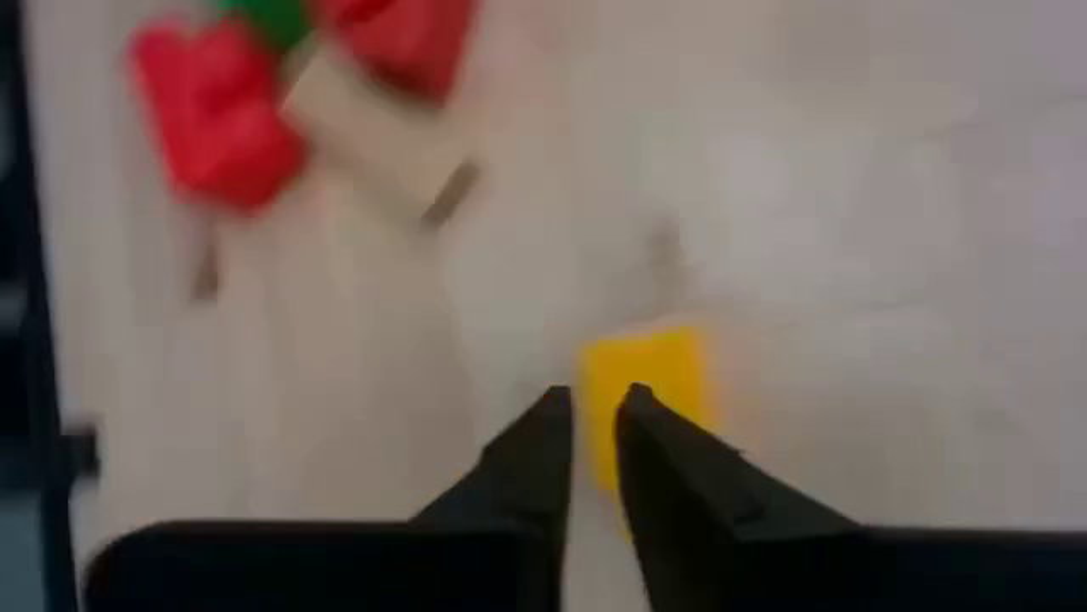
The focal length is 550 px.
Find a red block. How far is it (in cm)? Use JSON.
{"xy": [206, 73], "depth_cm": 18.5}
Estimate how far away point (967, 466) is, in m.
0.142
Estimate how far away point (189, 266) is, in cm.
21.7
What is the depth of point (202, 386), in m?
0.212
